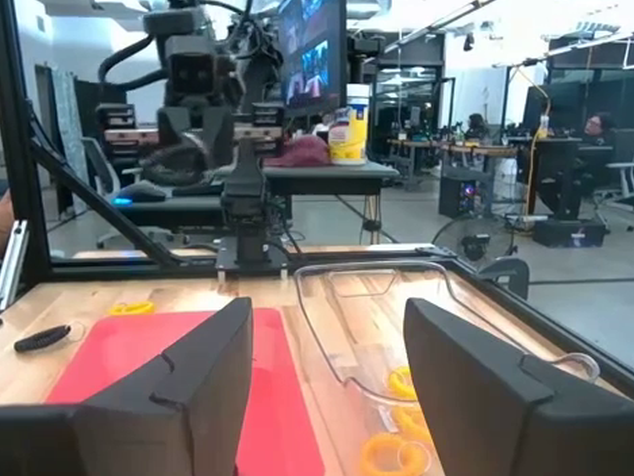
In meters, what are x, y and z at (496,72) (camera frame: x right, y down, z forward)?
(2.045, -1.892, 5.127)

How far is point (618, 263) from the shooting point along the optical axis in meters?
3.621

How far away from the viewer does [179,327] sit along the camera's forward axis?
17.54 inches

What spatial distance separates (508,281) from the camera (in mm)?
728

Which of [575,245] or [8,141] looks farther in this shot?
[575,245]

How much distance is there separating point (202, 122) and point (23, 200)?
439mm

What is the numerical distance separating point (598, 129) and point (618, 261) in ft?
3.876

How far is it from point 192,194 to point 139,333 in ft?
2.405

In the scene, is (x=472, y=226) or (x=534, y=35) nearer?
(x=472, y=226)

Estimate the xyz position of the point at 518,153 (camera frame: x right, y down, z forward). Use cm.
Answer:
(188.4, -79.3, 422.5)

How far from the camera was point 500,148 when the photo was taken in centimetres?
469.7

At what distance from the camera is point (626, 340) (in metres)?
2.386

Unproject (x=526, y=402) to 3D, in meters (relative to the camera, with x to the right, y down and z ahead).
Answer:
(0.029, 0.023, 0.062)

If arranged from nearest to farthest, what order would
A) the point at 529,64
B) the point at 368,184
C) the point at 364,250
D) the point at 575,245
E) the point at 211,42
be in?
the point at 211,42
the point at 364,250
the point at 368,184
the point at 575,245
the point at 529,64

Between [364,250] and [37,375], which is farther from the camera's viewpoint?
[364,250]

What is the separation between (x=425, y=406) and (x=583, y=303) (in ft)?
10.604

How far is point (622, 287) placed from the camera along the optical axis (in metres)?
3.111

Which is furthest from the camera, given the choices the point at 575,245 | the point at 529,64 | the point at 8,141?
the point at 529,64

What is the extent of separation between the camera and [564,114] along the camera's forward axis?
172.28 inches

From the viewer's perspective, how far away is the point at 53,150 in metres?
0.670

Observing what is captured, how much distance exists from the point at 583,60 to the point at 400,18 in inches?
79.17

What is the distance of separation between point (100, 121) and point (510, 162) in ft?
16.511

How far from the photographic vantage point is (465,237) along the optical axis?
2.895 meters
